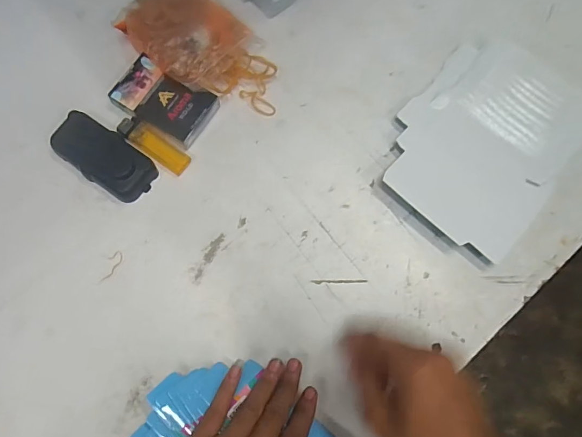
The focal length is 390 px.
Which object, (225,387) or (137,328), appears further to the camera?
(137,328)

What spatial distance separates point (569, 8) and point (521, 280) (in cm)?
30.9

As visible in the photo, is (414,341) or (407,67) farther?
(407,67)

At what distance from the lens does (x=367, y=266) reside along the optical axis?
0.386m

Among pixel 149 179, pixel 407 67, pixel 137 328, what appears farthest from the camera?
pixel 407 67

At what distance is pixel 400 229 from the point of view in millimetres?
398

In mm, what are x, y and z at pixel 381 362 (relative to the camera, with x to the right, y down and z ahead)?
(63, 105, 284)

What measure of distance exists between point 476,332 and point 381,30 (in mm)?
332

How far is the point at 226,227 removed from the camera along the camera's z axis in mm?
382

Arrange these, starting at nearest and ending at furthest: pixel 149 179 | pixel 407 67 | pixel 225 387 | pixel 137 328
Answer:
pixel 225 387
pixel 137 328
pixel 149 179
pixel 407 67

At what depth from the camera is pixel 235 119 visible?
1.358 ft

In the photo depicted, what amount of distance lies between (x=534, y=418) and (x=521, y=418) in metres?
0.030

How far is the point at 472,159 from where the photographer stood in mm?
424

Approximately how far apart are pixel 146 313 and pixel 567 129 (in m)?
0.454

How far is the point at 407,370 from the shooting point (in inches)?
10.68

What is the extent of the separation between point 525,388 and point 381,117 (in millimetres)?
1003

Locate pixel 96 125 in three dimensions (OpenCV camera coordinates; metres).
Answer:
(-0.198, -0.094, 0.382)

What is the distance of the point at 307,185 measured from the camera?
405 millimetres

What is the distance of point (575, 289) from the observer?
1202mm

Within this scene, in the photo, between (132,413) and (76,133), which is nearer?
(132,413)

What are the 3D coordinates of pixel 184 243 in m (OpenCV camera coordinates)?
(-0.106, 0.026, 0.373)

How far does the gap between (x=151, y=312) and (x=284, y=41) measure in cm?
31.8

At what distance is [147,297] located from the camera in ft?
1.167
